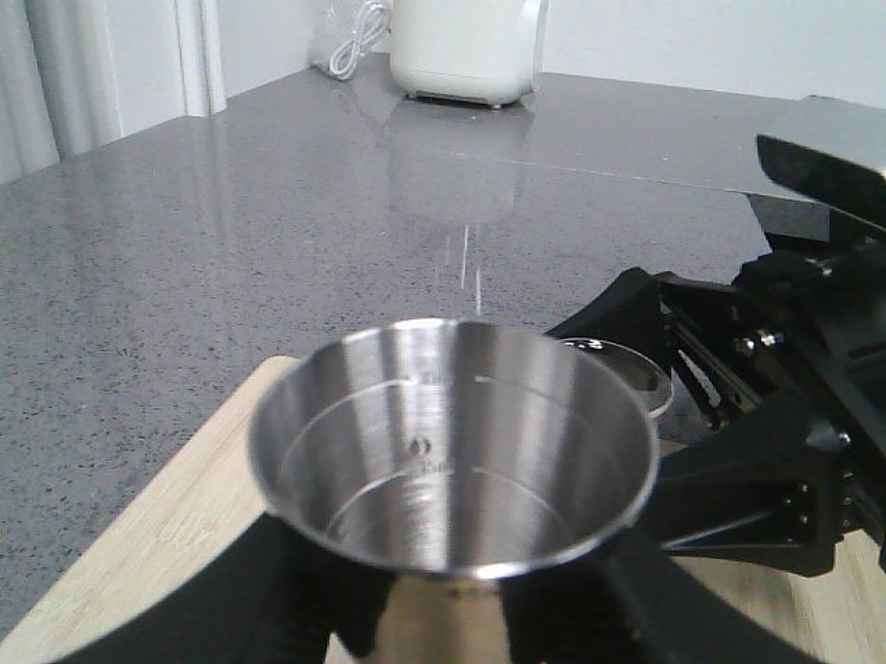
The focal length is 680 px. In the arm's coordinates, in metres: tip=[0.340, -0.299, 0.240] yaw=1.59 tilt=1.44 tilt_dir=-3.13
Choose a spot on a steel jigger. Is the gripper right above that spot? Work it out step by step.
Steel jigger: pixel (450, 450)
Where the gripper would land: (441, 498)
Gap right in the image ≈ 0.001 m
Gap up in the image ≈ -0.006 m (measured in the arm's xy plane; from this camera angle, the point appears above the landing spot)
Image right, in the arm's axes = (cos(yaw), sin(yaw)) = (cos(1.59), sin(1.59)) = (-0.019, 1.000)
Image up, in the arm's axes = (-sin(yaw), cos(yaw)) = (-1.000, -0.019)
Move = gap right · image right + gap up · image up = 0.001 · (-0.019, 1.000) + (-0.006) · (-1.000, -0.019) = (0.006, 0.001) m
New position = tip + move = (0.340, -0.299) + (0.006, 0.001) = (0.346, -0.298) m
Distance to move = √(0.006² + 0.001²) = 0.006 m
Lined up (within 0.02 m)? 0.006 < 0.02, so yes
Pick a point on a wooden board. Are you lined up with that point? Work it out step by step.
Wooden board: pixel (152, 554)
Where the gripper would land: (441, 498)
Gap right in the image ≈ -0.092 m
Gap up in the image ≈ 0.080 m (measured in the arm's xy plane; from this camera angle, the point appears below the landing spot)
Image right, in the arm's axes = (cos(yaw), sin(yaw)) = (cos(1.59), sin(1.59)) = (-0.019, 1.000)
Image up, in the arm's axes = (-sin(yaw), cos(yaw)) = (-1.000, -0.019)
Move = gap right · image right + gap up · image up = -0.092 · (-0.019, 1.000) + 0.080 · (-1.000, -0.019) = (-0.078, -0.094) m
New position = tip + move = (0.340, -0.299) + (-0.078, -0.094) = (0.262, -0.393) m
Distance to move = √((-0.078)² + (-0.094)²) = 0.122 m
Lined up (within 0.02 m)? 0.122 ≥ 0.02, so no
